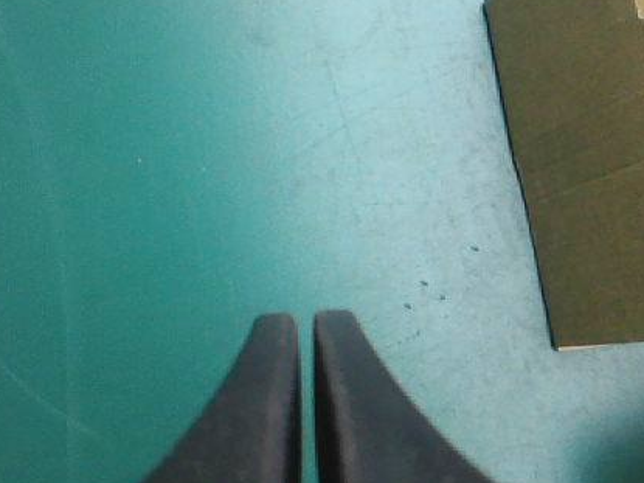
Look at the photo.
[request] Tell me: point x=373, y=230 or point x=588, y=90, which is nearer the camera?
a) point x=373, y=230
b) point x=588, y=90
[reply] b) point x=588, y=90
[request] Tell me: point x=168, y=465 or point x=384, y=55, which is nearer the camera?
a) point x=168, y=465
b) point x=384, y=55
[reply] a) point x=168, y=465
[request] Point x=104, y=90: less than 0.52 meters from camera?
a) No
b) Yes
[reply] b) Yes
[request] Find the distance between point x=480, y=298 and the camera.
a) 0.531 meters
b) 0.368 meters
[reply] b) 0.368 meters
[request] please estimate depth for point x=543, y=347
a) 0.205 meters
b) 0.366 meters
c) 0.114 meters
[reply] b) 0.366 meters
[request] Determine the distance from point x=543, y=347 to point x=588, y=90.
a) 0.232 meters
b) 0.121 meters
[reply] b) 0.121 meters
